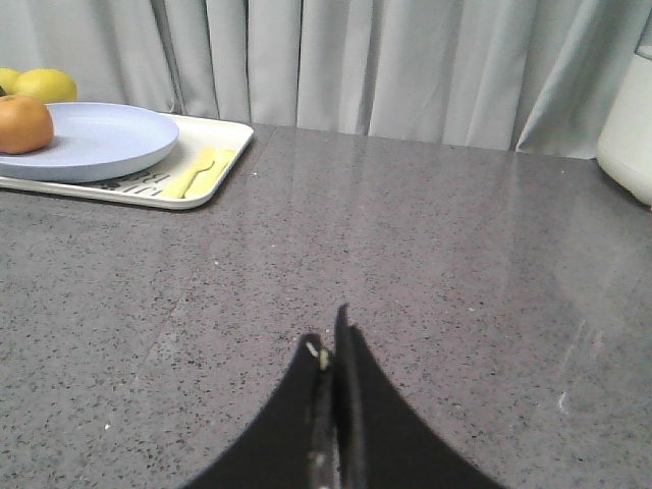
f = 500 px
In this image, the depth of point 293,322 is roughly 0.37 m.
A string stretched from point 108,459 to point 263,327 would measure 0.13 m.
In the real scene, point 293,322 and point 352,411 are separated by 0.29 m, point to point.
